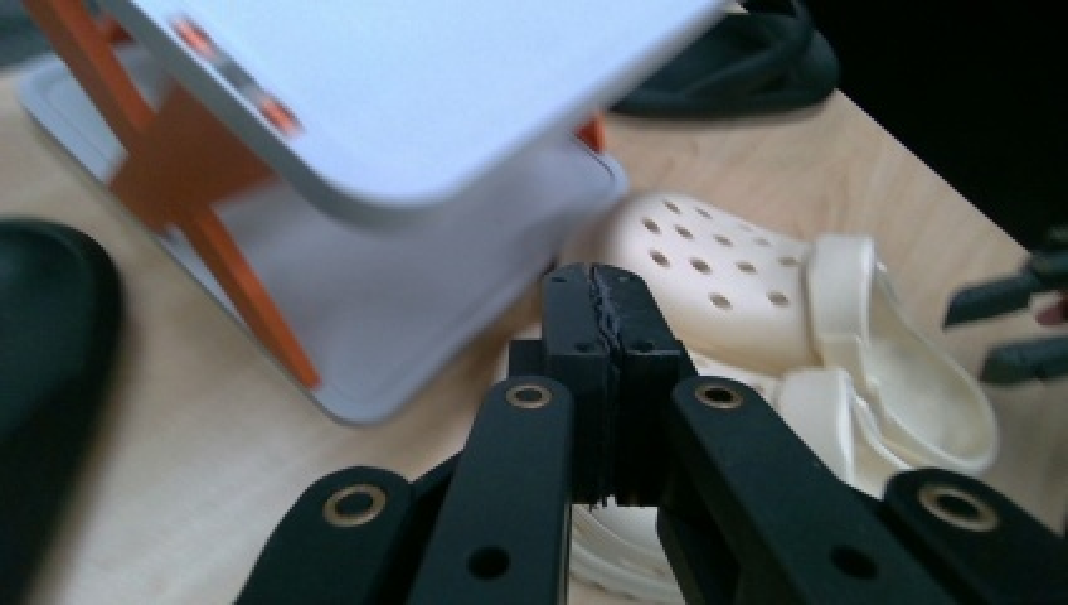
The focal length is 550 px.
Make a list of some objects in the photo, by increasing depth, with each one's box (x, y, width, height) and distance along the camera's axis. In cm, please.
- black sandal: [0, 219, 121, 383]; 22.1 cm
- black sandal: [612, 0, 227, 118]; 43.0 cm

